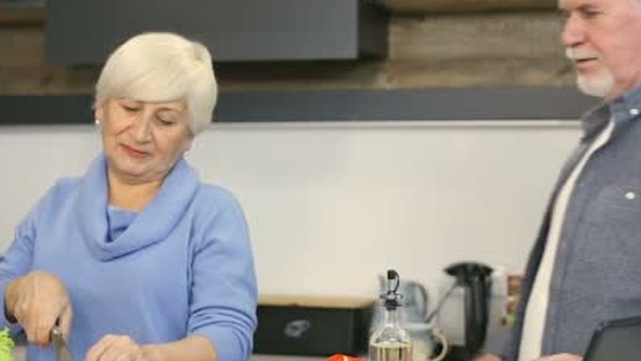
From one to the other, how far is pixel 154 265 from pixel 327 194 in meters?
1.48

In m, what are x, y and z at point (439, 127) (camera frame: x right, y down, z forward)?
(0.33, -0.15, 3.64)

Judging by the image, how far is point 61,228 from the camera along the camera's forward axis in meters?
2.38

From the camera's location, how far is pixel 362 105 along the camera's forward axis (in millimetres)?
3627

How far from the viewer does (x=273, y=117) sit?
3689mm

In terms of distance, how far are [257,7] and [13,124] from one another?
0.96 metres

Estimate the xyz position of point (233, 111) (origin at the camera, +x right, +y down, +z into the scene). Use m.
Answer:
(-0.25, -0.20, 3.72)

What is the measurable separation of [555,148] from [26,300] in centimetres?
183

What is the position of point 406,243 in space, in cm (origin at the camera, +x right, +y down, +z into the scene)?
(24, 18, 367)

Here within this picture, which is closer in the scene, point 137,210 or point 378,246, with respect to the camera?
point 137,210

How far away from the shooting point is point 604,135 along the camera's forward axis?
2.30 metres

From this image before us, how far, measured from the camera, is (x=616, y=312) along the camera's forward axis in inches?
86.0

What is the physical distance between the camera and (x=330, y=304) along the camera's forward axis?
3.54m

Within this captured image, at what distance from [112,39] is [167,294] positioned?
4.47 ft

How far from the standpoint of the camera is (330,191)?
12.3 ft

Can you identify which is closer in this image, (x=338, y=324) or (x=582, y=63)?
(x=582, y=63)

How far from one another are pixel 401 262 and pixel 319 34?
2.37 feet

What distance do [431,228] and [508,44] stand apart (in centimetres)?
56

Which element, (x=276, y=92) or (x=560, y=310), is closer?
(x=560, y=310)

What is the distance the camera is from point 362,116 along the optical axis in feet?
11.9

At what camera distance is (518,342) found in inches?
94.6
